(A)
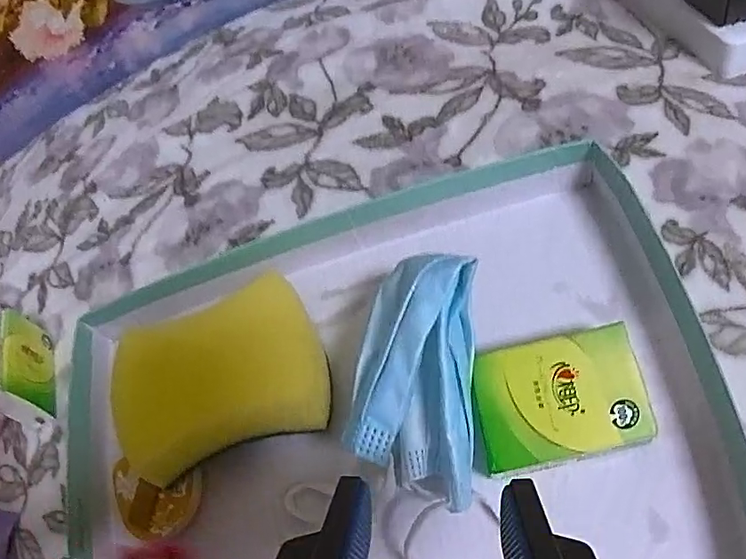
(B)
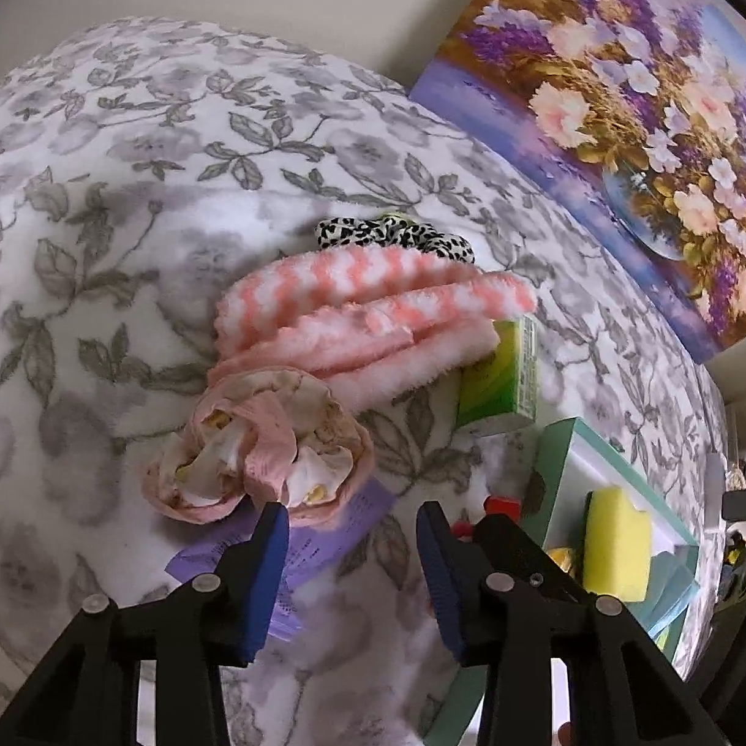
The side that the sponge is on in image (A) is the left.
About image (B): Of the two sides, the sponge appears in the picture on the right.
